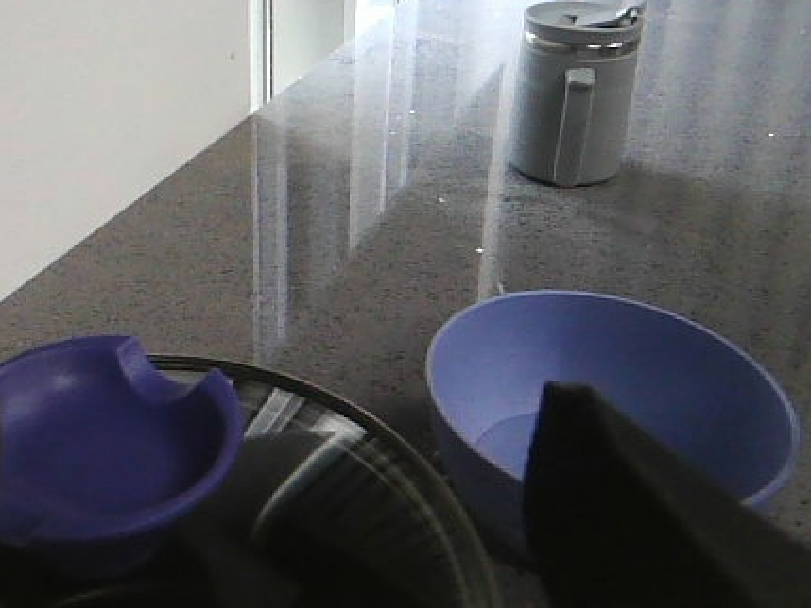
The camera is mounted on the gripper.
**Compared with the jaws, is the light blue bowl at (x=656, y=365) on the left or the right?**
right

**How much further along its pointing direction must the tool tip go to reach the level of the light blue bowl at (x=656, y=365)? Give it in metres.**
0.285

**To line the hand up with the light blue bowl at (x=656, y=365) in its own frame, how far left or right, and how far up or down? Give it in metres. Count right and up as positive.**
[0.188, -0.167]

